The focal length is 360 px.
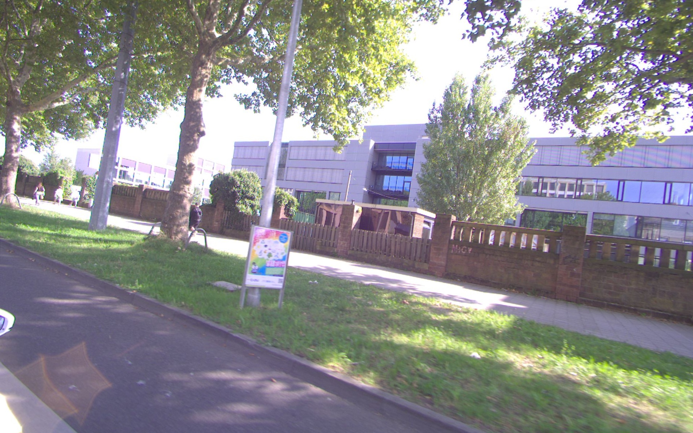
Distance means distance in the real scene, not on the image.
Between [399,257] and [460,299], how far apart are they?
6411mm

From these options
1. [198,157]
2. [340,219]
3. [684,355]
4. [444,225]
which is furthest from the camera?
[340,219]

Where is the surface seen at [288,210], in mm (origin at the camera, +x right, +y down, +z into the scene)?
(-3376, -828, 20146)

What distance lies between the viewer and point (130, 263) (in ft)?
24.6

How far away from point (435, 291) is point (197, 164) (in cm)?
813

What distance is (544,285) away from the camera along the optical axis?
42.5ft

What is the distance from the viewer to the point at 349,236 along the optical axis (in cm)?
1725

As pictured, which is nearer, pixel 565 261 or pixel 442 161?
pixel 565 261

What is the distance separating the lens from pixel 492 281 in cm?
1382

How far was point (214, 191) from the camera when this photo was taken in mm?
22722

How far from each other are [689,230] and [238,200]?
44.5 meters

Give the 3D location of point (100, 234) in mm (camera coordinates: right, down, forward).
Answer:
(-8741, 263, 12577)

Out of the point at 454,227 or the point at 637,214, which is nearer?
the point at 454,227

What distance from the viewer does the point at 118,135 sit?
13.6 meters

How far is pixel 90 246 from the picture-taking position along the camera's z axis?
9.08 meters

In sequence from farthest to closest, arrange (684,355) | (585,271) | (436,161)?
(436,161), (585,271), (684,355)

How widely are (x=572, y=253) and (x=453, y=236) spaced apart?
4.39m

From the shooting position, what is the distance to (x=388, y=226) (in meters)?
17.7

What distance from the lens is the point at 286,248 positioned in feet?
18.3

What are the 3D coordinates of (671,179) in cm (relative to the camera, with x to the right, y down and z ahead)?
(3410, -474, 3751)

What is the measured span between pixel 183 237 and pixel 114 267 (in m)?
3.64

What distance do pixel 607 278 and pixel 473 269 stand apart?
4.36 meters

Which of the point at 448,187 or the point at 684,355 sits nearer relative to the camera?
the point at 684,355
